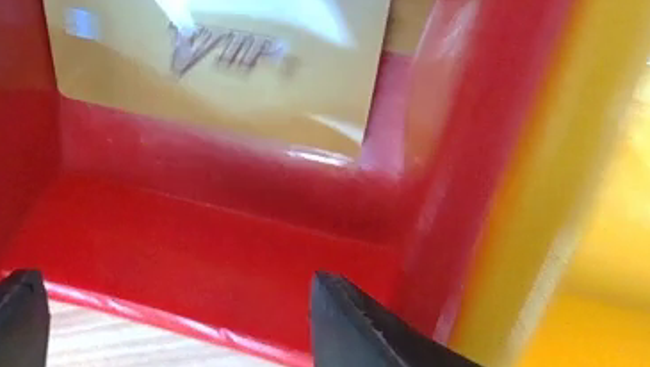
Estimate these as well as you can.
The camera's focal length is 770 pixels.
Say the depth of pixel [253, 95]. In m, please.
0.191 m.
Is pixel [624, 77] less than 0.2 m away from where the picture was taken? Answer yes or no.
Yes.
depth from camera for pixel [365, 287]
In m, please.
0.206 m.
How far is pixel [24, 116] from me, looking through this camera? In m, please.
0.190 m.
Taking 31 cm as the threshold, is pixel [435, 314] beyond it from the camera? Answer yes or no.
No.
